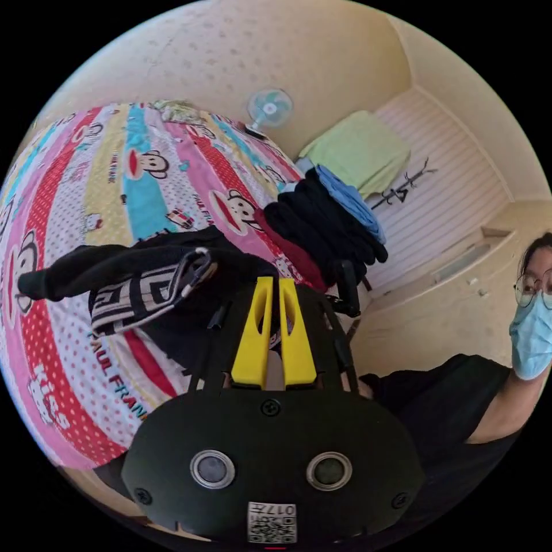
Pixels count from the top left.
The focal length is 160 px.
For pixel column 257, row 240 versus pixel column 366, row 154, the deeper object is pixel column 366, row 154.
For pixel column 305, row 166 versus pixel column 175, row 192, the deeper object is pixel column 305, row 166.
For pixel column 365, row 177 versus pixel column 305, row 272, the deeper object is pixel column 365, row 177.
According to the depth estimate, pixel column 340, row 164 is 1.60 metres from the camera.
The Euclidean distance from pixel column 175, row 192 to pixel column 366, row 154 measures 2.11 metres.
